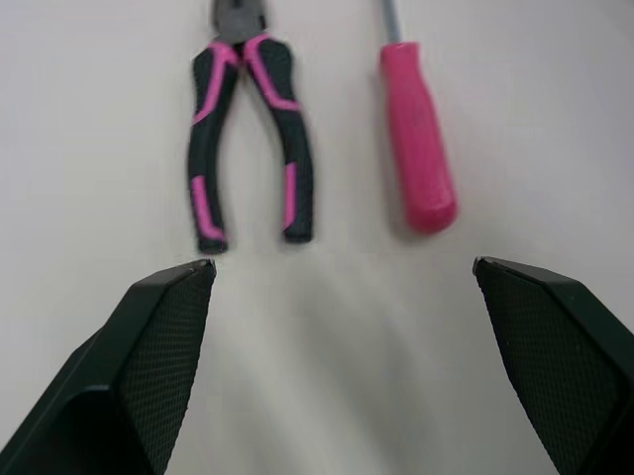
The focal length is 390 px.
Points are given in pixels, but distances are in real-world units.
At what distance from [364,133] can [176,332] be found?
0.14m

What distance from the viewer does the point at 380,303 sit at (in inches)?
6.32

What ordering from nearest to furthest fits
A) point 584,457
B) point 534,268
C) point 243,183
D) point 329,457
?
1. point 584,457
2. point 534,268
3. point 329,457
4. point 243,183

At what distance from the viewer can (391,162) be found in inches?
6.95

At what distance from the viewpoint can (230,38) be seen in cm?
18.6

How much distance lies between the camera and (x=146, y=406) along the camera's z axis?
0.06 meters

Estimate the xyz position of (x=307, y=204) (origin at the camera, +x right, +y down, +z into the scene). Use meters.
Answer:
(-0.003, -0.014, 0.159)

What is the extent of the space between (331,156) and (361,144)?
15mm

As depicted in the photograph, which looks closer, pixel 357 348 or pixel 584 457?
pixel 584 457

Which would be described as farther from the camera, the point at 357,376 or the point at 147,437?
the point at 357,376

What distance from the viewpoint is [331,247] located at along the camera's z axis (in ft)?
0.55

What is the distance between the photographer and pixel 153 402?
0.212 ft

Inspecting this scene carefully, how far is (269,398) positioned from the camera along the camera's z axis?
0.500 ft

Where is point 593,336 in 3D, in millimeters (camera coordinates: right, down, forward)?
(45, 16, 61)

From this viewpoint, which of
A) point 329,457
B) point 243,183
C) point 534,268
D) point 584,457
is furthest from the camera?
point 243,183

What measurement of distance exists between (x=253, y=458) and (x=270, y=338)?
4.5 cm

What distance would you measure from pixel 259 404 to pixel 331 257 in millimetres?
66

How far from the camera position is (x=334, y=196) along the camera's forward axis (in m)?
0.17

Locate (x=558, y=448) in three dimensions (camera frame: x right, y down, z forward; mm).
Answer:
(44, 37, 68)

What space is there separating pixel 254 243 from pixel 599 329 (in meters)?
0.13

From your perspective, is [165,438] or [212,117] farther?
[212,117]

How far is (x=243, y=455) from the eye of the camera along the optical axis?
0.479ft

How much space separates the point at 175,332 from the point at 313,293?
0.09m
